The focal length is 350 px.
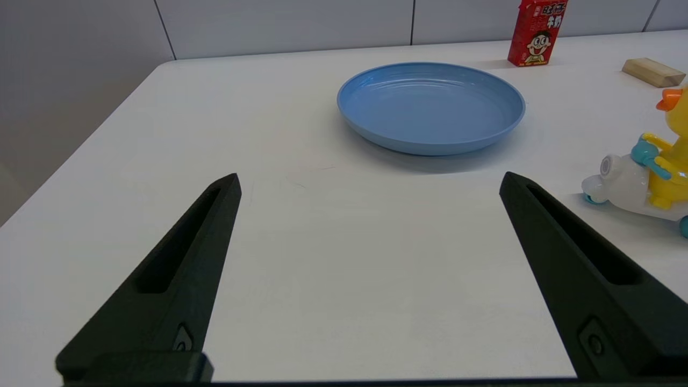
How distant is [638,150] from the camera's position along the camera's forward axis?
0.244 metres

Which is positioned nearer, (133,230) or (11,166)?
(133,230)

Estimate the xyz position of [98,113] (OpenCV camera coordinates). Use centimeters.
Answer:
(-46.0, -15.6, 62.9)

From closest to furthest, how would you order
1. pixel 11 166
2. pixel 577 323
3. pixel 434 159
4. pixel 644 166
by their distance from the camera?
pixel 577 323
pixel 644 166
pixel 434 159
pixel 11 166

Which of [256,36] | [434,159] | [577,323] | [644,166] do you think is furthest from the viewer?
[256,36]

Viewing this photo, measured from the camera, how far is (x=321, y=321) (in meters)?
0.211

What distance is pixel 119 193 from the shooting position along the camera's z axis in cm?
31.5

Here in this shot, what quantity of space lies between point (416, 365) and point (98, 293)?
21.4 cm

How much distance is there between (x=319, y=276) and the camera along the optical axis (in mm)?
237

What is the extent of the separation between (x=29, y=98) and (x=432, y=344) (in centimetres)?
77.5

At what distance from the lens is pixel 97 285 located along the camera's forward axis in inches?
9.37

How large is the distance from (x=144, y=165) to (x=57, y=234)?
9.9 centimetres

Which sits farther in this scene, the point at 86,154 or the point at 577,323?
the point at 86,154

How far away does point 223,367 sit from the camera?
192mm

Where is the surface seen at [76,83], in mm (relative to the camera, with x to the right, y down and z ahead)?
(-470, -198, 592)

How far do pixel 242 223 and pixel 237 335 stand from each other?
97 millimetres

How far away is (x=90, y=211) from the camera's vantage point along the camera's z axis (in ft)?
0.979

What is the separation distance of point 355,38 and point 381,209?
16.25 inches

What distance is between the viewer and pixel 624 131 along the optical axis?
1.171 ft

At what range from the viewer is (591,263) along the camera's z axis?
7.9cm

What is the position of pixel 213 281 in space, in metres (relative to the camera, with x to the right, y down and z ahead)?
(-0.037, 0.023, 0.094)

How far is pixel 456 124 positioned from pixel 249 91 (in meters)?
0.281

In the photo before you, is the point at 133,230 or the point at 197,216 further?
the point at 133,230
